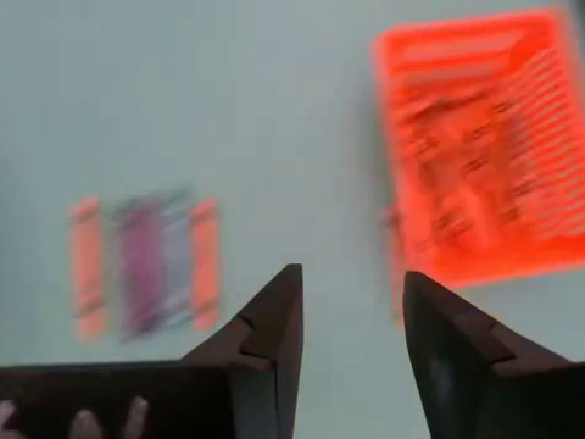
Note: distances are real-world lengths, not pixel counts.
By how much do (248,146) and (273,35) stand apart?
86 millimetres

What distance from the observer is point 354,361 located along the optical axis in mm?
258

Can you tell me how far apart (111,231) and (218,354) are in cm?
24.6

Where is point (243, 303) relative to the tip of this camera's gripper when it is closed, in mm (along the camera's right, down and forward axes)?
(-51, 37, 161)

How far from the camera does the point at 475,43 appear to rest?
0.806ft

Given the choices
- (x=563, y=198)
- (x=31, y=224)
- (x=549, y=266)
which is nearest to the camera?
(x=549, y=266)

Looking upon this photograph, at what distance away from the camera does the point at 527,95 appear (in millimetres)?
265

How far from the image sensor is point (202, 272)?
27.3 cm

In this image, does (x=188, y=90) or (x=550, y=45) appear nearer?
(x=550, y=45)

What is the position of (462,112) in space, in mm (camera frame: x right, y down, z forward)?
(120, -75, 270)

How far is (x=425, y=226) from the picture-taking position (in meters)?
0.258

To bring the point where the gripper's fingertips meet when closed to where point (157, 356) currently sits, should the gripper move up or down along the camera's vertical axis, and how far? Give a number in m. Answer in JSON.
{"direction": "down", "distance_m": 0.072}

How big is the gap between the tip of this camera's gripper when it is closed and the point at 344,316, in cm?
16.3

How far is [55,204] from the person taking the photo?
0.287m

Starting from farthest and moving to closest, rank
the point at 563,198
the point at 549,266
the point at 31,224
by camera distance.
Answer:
1. the point at 31,224
2. the point at 563,198
3. the point at 549,266

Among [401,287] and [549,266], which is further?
[401,287]

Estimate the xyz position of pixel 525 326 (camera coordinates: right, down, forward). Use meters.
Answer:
(0.157, 0.072, 0.253)

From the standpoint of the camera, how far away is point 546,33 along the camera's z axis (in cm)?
23.6

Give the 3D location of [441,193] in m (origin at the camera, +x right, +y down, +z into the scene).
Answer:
(0.101, -0.018, 0.261)

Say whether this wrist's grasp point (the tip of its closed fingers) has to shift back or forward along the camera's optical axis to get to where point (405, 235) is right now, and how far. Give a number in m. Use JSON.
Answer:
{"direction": "forward", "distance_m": 0.156}

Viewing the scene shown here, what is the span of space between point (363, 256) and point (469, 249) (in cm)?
7.0

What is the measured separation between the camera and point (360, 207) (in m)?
0.274

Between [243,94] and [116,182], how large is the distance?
0.109 meters

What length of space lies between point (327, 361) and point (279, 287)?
0.185 metres

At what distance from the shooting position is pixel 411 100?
26.9cm

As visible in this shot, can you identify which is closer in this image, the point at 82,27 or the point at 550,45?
the point at 550,45

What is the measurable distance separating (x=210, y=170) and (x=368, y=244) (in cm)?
12.2
